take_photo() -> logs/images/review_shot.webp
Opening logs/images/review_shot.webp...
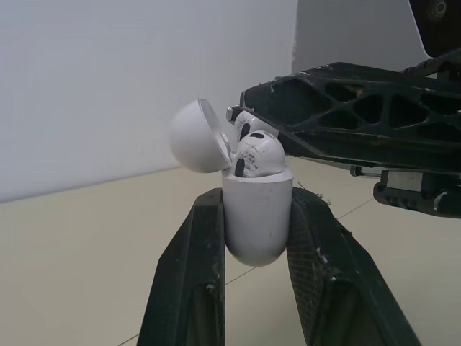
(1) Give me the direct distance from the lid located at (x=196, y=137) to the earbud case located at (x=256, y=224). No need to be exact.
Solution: 1 inch
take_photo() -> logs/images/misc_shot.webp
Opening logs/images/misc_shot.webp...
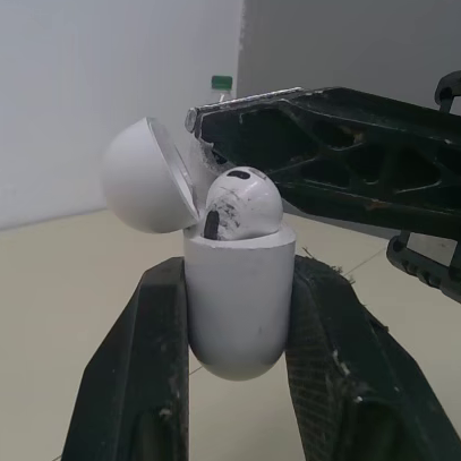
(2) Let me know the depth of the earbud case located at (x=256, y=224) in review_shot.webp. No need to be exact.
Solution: 3 inches
